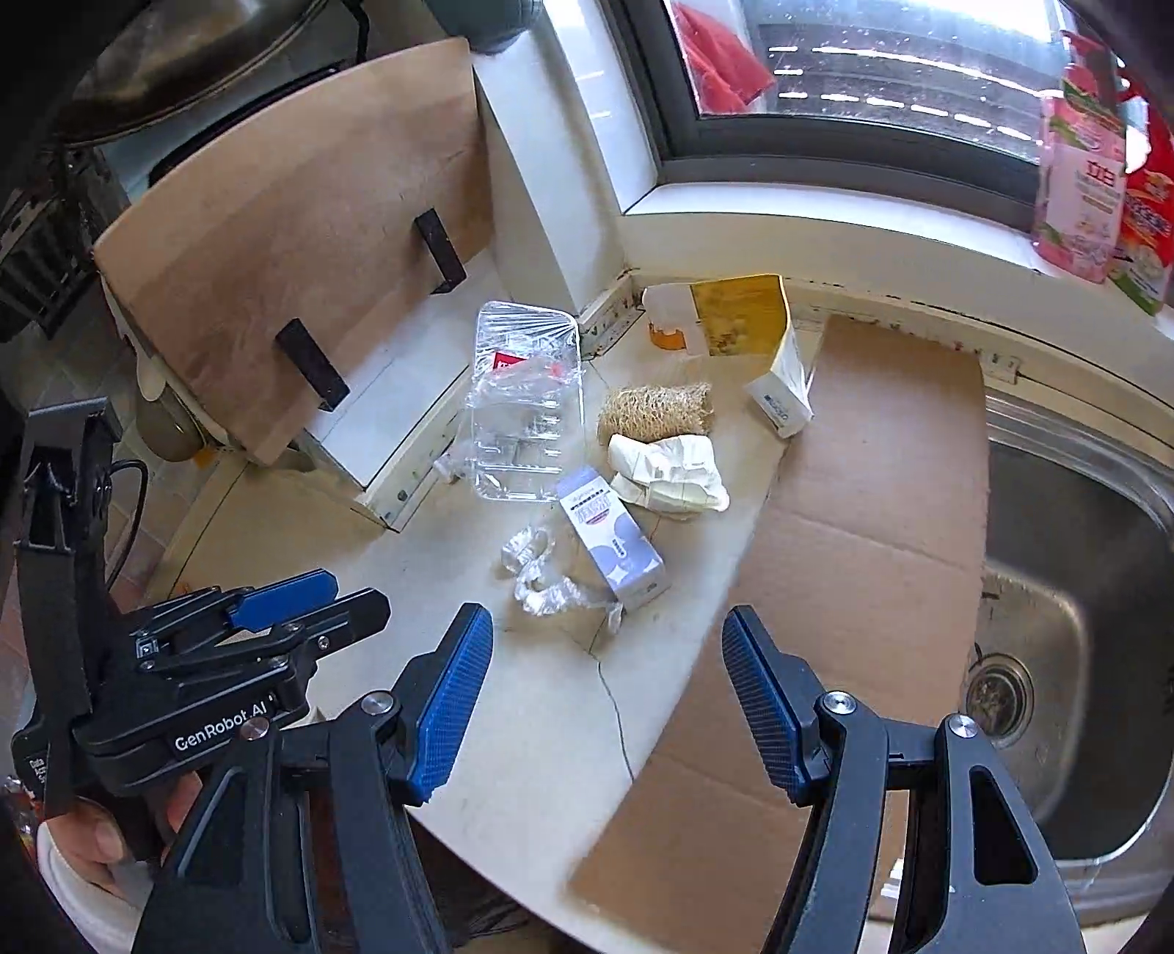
A gripper closing on the trash at (674, 478) needs an opening of about eight centimetres.
